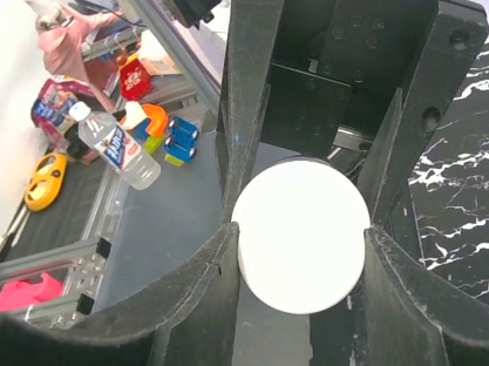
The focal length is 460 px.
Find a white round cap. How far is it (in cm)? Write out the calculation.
Position in the image: (300, 215)
Edge pixels: (292, 161), (315, 311)
Size in the image = √((315 − 292)² + (311 − 161)²) = 152 px
Actual size ≈ 4.5 cm
Depth = focal length × actual size ÷ size in the image = 460 × 4.5 ÷ 152 = 13.6 cm
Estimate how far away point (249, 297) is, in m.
0.645
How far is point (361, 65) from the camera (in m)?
0.208
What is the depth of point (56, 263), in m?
0.835
